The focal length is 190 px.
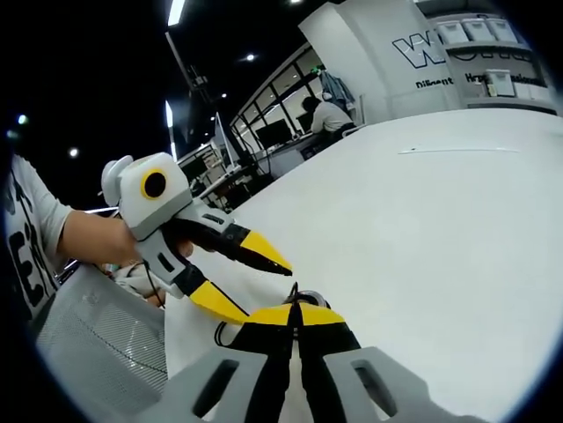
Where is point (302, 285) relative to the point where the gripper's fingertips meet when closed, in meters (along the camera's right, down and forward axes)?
(0.009, 0.008, 0.054)

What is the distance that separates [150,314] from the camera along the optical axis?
22.7 centimetres

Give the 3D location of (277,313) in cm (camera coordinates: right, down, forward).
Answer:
(-0.6, 4.9, 8.7)

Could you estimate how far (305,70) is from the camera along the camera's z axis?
2.716 m

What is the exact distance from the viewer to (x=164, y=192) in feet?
0.464

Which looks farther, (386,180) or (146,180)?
(386,180)

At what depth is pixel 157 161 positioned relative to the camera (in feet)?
0.428

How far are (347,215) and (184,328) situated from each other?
28.1cm

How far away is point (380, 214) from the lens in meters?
0.215

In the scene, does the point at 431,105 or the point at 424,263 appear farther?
the point at 431,105

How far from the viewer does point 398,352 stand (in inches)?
3.06

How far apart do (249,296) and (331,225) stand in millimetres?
143

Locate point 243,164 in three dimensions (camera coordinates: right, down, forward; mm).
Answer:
(-184, -211, 711)

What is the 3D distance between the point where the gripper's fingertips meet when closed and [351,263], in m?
0.077

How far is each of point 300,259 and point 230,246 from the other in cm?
9.7

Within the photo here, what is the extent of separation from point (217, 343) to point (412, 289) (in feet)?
0.617

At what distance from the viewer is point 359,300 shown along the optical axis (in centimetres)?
13.2

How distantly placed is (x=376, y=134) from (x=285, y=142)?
2088 millimetres

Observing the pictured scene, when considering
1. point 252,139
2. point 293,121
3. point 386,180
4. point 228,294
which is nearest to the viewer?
point 228,294

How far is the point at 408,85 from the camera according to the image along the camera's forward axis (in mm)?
1482

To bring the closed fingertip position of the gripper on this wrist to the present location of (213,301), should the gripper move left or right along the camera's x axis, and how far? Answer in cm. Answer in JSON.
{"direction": "left", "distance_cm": 5.7}

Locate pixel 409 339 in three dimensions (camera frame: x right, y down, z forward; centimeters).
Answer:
(7.7, 7.8, 8.1)

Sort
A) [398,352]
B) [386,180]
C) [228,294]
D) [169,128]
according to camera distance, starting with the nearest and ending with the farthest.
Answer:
[398,352], [228,294], [386,180], [169,128]

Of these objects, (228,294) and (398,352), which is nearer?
(398,352)

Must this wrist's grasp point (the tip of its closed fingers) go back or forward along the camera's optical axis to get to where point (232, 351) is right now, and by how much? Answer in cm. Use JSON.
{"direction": "back", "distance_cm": 7.3}

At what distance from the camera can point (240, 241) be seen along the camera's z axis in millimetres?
152

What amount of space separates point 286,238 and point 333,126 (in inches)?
74.23
